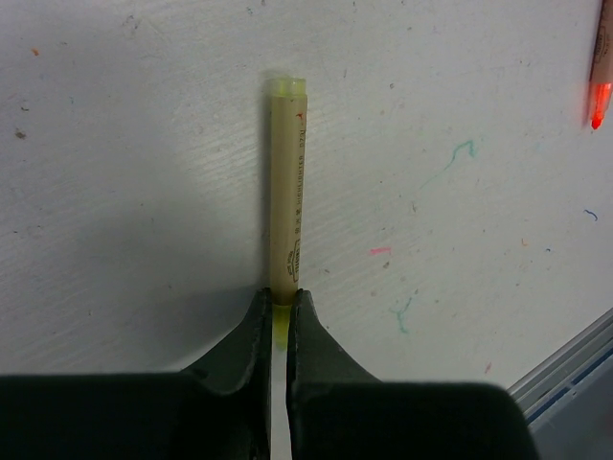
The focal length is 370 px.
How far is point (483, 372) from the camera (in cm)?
27.1
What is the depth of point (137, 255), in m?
0.121
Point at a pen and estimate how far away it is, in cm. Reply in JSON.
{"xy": [288, 104], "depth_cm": 11.4}
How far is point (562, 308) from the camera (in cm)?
29.5
